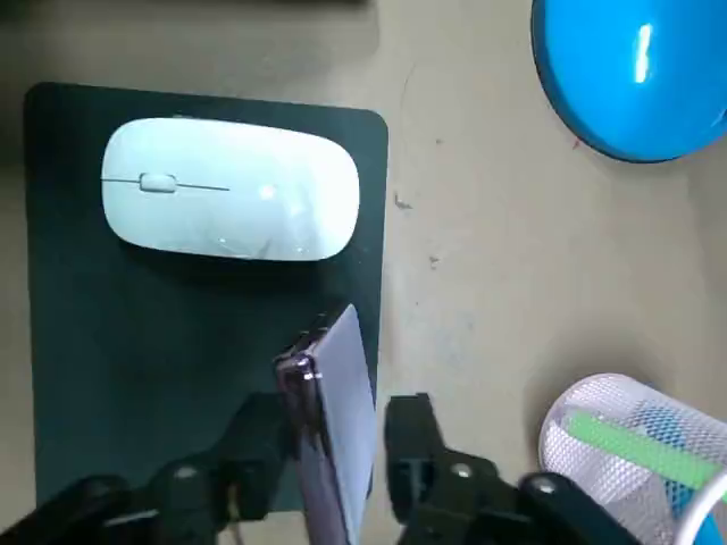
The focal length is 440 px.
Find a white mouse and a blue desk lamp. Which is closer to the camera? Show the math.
White mouse: pixel (231, 190), depth ≈ 18.6 cm
Blue desk lamp: pixel (631, 68), depth ≈ 22.8 cm
Comparison: 18.6 < 22.8
Closer: white mouse
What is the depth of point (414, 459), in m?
0.106
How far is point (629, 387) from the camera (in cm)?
24.7
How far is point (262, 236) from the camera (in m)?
0.192
